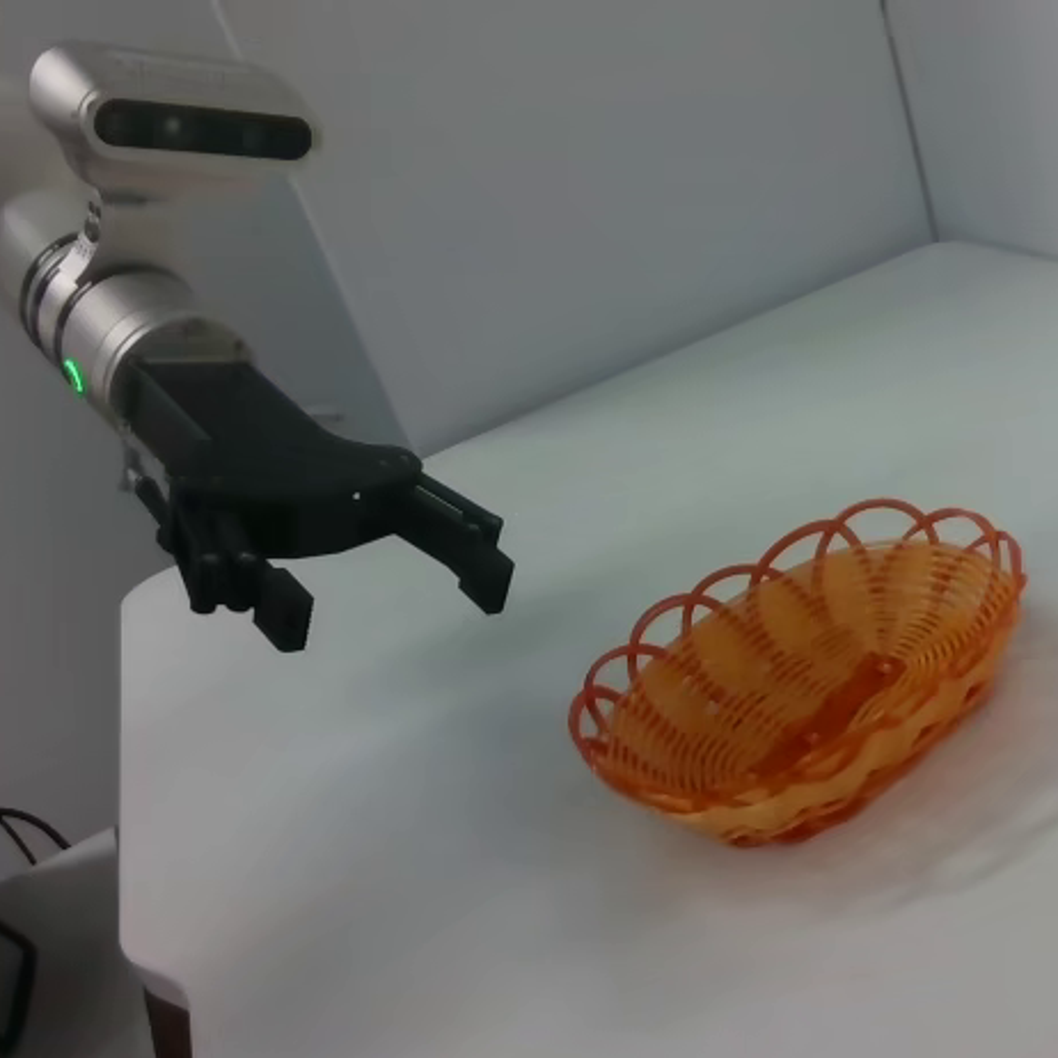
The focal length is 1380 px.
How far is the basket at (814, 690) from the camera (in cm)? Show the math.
Real span ~ 16.1 cm
Edge pixels: (609, 787), (1020, 568)
Apparent span = sqrt((1020 - 609)**2 + (787 - 568)**2) = 466 px
Distance = focal length * real span / apparent span = 1380 * 16.1 / 466 = 47.7 cm
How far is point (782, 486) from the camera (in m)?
0.69
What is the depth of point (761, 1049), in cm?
37.5
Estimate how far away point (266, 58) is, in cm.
80.6
